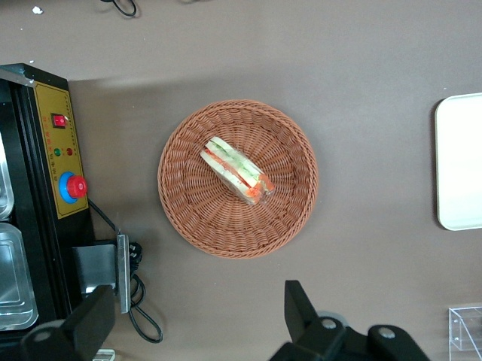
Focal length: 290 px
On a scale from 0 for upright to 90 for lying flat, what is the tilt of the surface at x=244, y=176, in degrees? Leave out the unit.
54
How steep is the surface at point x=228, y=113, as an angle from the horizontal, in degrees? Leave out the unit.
59
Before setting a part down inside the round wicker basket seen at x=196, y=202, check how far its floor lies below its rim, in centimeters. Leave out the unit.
4
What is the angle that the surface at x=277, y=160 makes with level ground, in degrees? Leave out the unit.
2
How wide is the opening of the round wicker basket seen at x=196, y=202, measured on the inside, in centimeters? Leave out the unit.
28
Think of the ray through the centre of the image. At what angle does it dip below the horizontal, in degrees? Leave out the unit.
83
